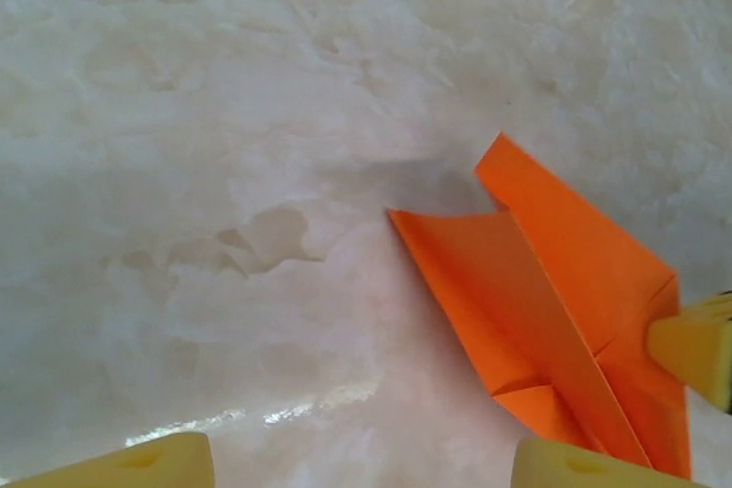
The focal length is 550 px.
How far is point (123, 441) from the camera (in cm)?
18.2
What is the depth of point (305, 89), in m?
0.255
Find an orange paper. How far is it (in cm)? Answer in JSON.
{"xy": [564, 372], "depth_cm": 21.8}
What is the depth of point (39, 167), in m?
0.194
